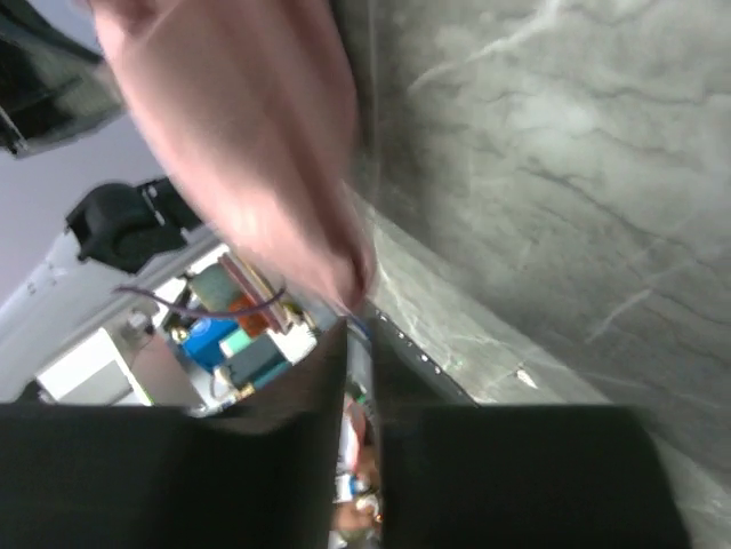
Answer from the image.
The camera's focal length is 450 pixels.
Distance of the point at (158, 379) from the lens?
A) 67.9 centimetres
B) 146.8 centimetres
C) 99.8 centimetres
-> C) 99.8 centimetres
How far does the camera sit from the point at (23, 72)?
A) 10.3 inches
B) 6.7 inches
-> A) 10.3 inches
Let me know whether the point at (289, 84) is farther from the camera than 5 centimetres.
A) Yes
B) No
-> A) Yes
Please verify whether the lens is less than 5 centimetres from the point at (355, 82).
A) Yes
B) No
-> B) No
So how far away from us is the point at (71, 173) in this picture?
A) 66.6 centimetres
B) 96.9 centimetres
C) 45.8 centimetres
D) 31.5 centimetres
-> A) 66.6 centimetres
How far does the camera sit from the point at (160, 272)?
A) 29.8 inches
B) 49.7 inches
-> A) 29.8 inches
